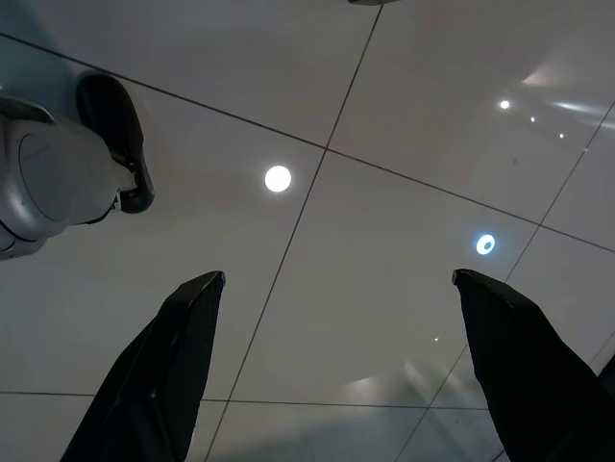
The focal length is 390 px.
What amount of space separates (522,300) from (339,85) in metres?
0.543

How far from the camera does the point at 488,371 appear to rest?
8.9 centimetres

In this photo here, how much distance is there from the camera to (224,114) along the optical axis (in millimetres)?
551

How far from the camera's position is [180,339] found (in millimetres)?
75

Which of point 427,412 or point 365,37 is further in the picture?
point 427,412

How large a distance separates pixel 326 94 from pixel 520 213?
499mm

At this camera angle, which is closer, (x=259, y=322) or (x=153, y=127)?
(x=153, y=127)

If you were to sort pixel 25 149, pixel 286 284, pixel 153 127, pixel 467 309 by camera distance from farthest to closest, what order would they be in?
pixel 286 284
pixel 153 127
pixel 25 149
pixel 467 309

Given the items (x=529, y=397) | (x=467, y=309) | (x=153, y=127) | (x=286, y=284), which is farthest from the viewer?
(x=286, y=284)

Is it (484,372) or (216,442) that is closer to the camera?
(484,372)

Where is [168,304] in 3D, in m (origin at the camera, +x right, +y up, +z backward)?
(-0.030, -0.017, -0.083)

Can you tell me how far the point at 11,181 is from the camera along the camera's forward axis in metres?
0.172

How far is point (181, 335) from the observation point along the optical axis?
76mm

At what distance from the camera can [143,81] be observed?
505 mm

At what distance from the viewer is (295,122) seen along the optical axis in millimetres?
581

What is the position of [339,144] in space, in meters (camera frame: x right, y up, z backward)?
(0.050, 0.129, -0.618)

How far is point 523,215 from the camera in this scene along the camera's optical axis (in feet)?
2.647

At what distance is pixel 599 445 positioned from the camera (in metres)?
0.063

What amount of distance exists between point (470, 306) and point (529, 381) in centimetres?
3.0

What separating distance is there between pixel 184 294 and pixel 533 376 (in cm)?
7.3

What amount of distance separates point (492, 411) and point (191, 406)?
66mm

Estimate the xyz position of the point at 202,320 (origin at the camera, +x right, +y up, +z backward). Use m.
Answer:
(-0.024, -0.022, -0.090)

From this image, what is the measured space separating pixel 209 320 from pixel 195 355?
0.59 inches
